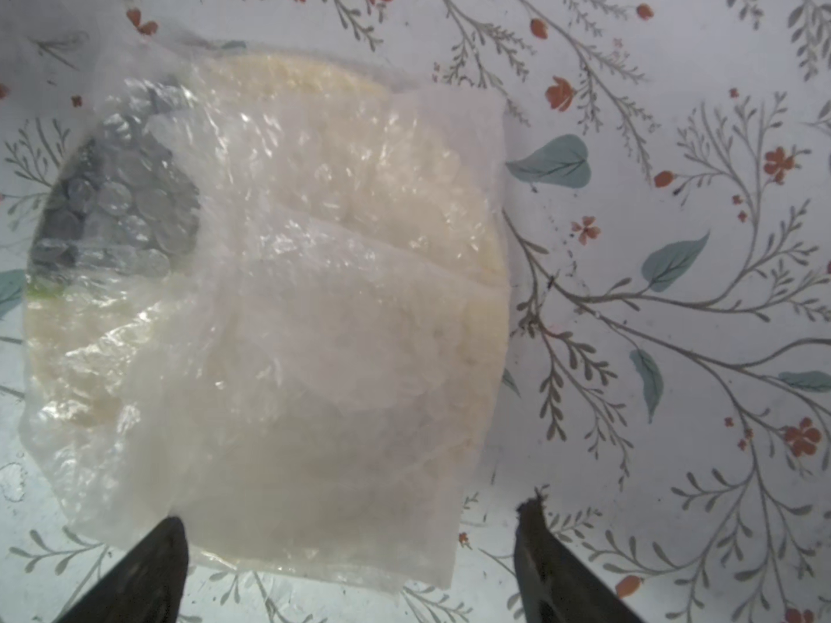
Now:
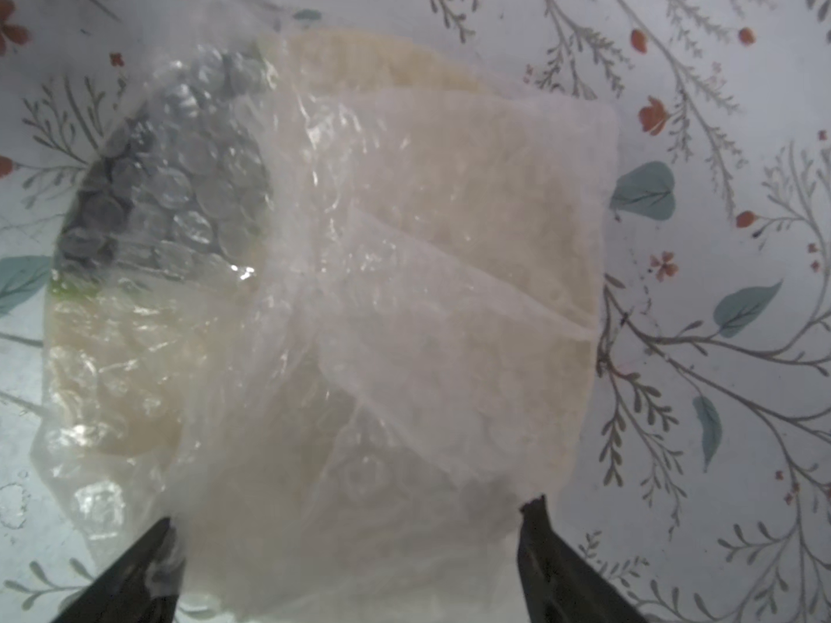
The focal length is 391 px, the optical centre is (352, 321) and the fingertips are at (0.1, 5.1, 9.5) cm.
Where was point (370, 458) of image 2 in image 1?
[299, 415]
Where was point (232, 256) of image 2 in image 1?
[168, 250]
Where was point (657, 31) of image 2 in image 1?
[555, 17]
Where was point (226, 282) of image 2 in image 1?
[165, 272]
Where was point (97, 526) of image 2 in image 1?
[70, 488]
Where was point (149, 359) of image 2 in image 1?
[106, 342]
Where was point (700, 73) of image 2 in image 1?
[602, 50]
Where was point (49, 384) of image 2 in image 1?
[29, 370]
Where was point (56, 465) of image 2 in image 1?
[34, 435]
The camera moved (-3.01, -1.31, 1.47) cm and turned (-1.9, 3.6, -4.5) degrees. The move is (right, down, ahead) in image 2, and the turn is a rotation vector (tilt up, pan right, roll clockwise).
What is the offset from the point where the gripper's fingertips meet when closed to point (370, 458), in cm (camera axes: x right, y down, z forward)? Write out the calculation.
In image 1: (299, 415)
Lens distortion: small
With the camera's turn undone = (299, 415) rotated by (1.9, -3.6, 4.5) degrees = (267, 397)
Disparity in x = 267 - 370 = -103 px
Pixels from centre = 267 - 352 = -85 px
Depth = (focal length * move right - pixels from centre * move ahead) / disparity = (391 * (-3.01) - (-85) * 1.47) / (-103) = (-1176.91 - (-124.95)) / (-103) = -1051.96 / (-103) = 10.2 cm
Right of the camera ≈ 0.5 cm
Down from the camera ≈ 3.4 cm
Offset = (right, down, depth) - fingertips = (0.5, 3.4, 10.2) - (0.1, 5.1, 9.5) = (0.4, -1.7, 0.7) cm
Between the fingers? maybe
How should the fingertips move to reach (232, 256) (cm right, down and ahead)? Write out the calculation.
In image 1: (168, 250)
Lens distortion: small
With the camera's turn undone = (168, 250) rotated by (1.9, -3.6, 4.5) degrees = (143, 218)
Disparity in x = 143 - 232 = -89 px
Pixels from centre = 143 - 352 = -209 px
Depth = (focal length * move right - pixels from centre * move ahead) / disparity = (391 * (-3.01) - (-209) * 1.47) / (-89) = (-1176.91 - (-307.23)) / (-89) = -869.68 / (-89) = 9.8 cm
Right of the camera = (x - centre x) * depth / focal length = (232 - 352) * 9.8 / 391 = -3.0 cm
Down from the camera = (y - centre y) * depth / focal length = (256 - 321) * 9.8 / 391 = -1.6 cm
Offset = (right, down, depth) - fingertips = (-3.0, -1.6, 9.8) - (0.1, 5.1, 9.5) = (-3.1, -6.7, 0.3) cm
Between the fingers? no
